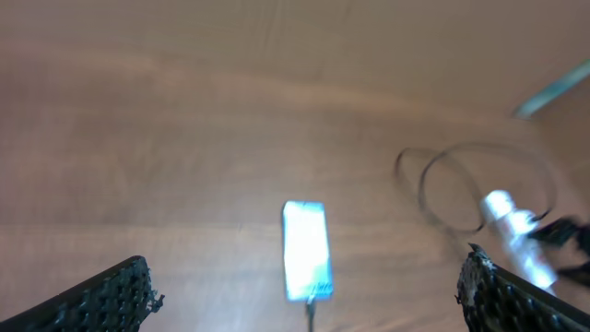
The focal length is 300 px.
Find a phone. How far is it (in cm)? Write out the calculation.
Location: (306, 253)
Edges: (303, 201), (310, 298)
Size in pixels = √((310 - 303)² + (298 - 201)²) = 97 px
Real size ≈ 16.2 cm
Depth = focal length · real size / size in pixels = 300 · 16.2 / 97 = 50.1 cm
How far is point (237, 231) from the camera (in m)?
0.488
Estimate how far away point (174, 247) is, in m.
0.447
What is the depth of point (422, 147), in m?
0.723
